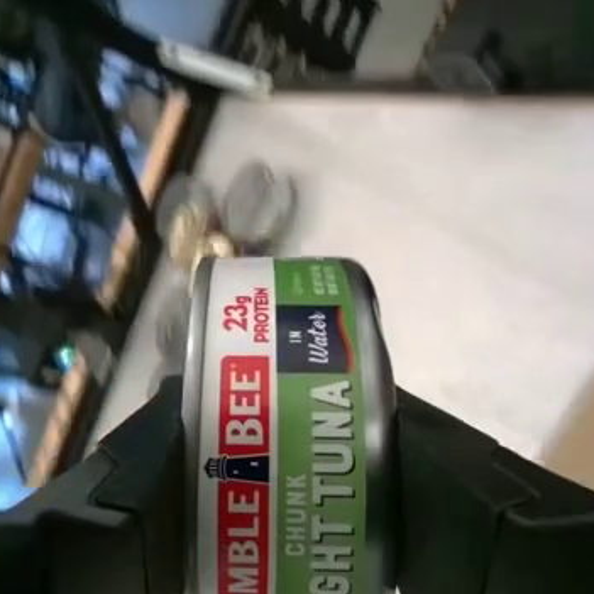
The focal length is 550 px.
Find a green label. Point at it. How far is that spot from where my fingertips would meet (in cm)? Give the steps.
Where the fingertips would meet: at (276, 405), depth ≈ 11.0 cm
Green label: at (319, 483), depth ≈ 7.9 cm
Forward = object depth − fingertip depth = 7.9 − 11.0 = -3.1 cm
Right of the fingertips ≈ 0.3 cm
Down from the fingertips ≈ 0.6 cm
Distance = √(forward² + right² + down²) = √((-3.1)² + 0.3² + 0.6²) = 3.2 cm
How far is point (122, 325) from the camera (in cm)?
80.8
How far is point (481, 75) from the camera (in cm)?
37.9
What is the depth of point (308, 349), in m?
0.086
